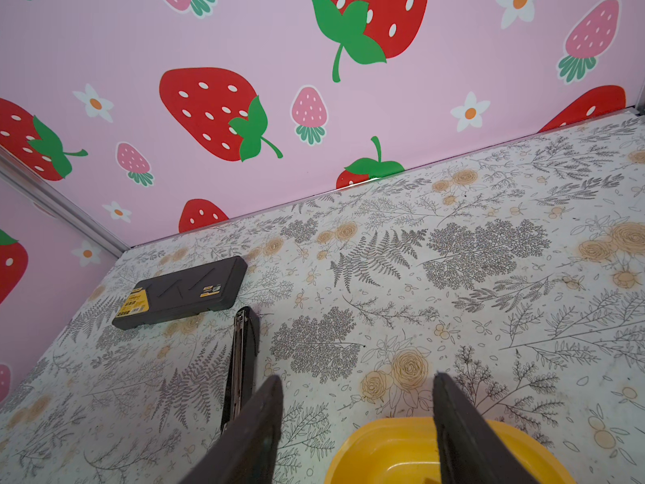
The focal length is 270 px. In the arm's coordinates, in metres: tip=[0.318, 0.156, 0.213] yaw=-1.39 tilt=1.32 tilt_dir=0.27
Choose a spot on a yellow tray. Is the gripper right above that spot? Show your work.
Yellow tray: at (388, 452)
Going straight down, the gripper lands: below the picture
Offset right in the picture: about -0.035 m
Offset up in the picture: about 0.018 m
Picture right, in the arm's axes = (cos(yaw), sin(yaw)) = (cos(-1.39), sin(-1.39)) = (0.180, -0.984)
Picture up, in the arm's axes = (-sin(yaw), cos(yaw)) = (0.984, 0.180)
Move = offset right * picture right + offset up * picture up = -0.035 * (0.180, -0.984) + 0.018 * (0.984, 0.180) = (0.011, 0.038) m
Target = tip + move = (0.318, 0.156) + (0.011, 0.038) = (0.329, 0.194) m
Length of the move = sqrt(0.011^2 + 0.038^2) = 0.040 m
Lined up (within 0.02 m)? 0.040 >= 0.02, so no
